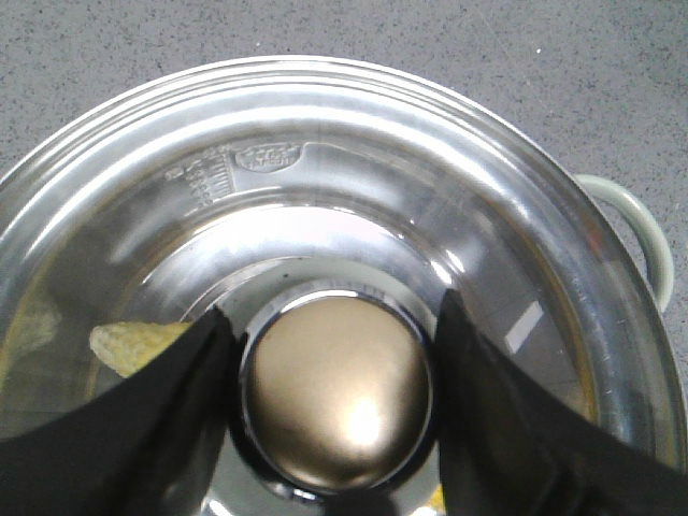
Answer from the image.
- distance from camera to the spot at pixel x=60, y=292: 7.5 inches.
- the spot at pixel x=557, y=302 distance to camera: 8.0 inches.
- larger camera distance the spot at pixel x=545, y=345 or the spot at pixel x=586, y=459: The spot at pixel x=545, y=345.
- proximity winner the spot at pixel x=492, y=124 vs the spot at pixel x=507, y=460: The spot at pixel x=507, y=460.
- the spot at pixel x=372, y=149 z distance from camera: 8.5 inches.
